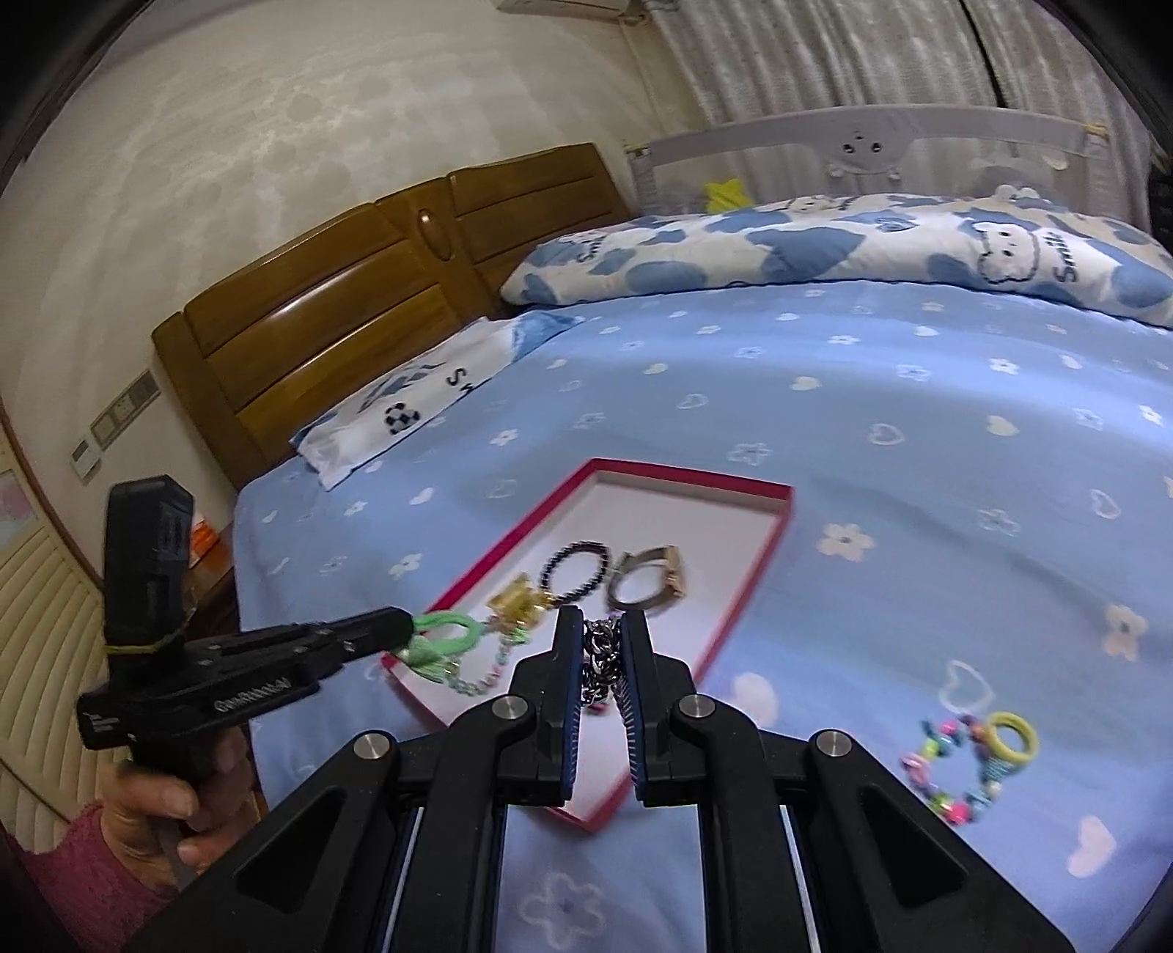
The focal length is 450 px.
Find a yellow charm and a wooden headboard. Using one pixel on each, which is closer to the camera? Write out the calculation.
Yellow charm: pixel (519, 603), depth ≈ 33.3 cm
Wooden headboard: pixel (262, 352), depth ≈ 89.9 cm
Comparison: 33.3 < 89.9
Closer: yellow charm
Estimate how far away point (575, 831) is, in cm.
19.7
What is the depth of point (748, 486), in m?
0.363
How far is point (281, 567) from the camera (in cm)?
55.9
